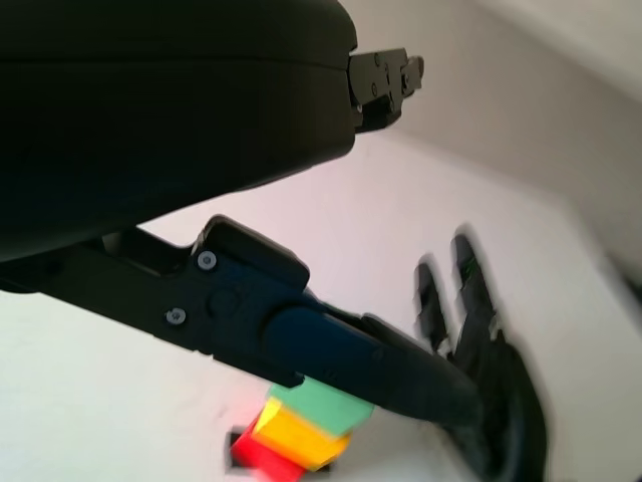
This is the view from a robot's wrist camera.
how far is it point x=638, y=214 to point x=52, y=323
Use cm.
Straight line: 126.9 centimeters.
Of point x=67, y=457 and point x=527, y=45, which has the smaller depth?
Should be point x=67, y=457.
Which of point x=391, y=433 and point x=52, y=323 is at the front, depth-wise?
I'd say point x=52, y=323.
Of point x=373, y=255 and point x=638, y=214, which is a longer way from the camera?
Point x=638, y=214 lies farther out.
What's the z-distance of point x=58, y=339 from the camera? Use cm.
That's 28.3 centimeters.
Distance, point x=527, y=45 to point x=391, y=433? Use cm.
Somewhere around 65.3 centimeters.
